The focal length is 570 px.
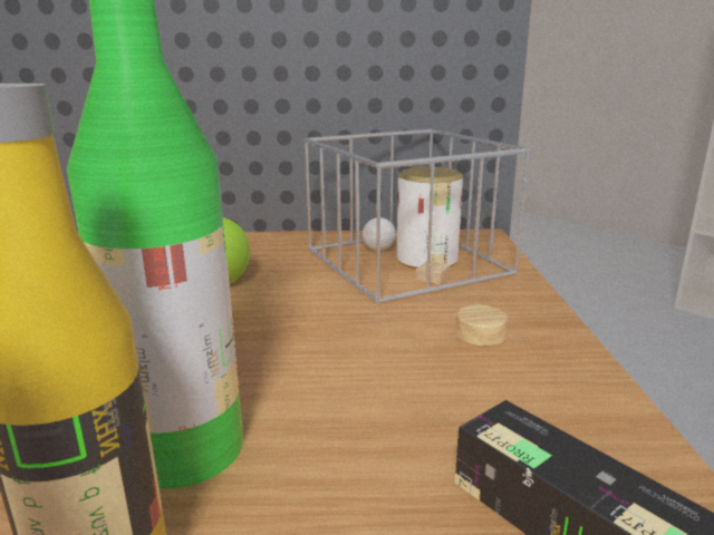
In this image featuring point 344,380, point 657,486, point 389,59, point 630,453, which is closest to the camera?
point 657,486

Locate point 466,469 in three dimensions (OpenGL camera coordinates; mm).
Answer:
(63, -116, -326)

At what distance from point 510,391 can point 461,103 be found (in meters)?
0.455

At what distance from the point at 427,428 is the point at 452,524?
0.084m

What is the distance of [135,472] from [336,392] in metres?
0.206

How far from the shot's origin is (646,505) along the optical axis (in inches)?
10.45

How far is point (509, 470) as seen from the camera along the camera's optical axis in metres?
0.299

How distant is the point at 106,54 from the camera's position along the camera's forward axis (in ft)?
0.890

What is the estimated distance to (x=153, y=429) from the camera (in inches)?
12.60

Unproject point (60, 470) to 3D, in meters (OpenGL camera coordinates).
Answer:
(-0.112, -0.077, -0.215)

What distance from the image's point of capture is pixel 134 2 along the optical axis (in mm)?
266

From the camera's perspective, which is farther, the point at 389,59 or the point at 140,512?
the point at 389,59

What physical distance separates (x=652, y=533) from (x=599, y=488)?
3.0 cm

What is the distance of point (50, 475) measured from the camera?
0.214m

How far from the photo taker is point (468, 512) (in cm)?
31.7

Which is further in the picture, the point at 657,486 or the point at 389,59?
the point at 389,59

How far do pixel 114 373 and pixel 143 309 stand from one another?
0.078 metres

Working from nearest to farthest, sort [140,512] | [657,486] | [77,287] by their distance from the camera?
[77,287] → [140,512] → [657,486]

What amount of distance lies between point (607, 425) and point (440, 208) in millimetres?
313

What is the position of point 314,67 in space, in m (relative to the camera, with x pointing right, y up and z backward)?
(-0.056, 0.261, -0.738)

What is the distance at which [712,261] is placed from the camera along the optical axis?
2116 mm

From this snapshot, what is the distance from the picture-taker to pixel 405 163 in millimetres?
536

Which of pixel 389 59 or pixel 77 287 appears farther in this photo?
pixel 389 59
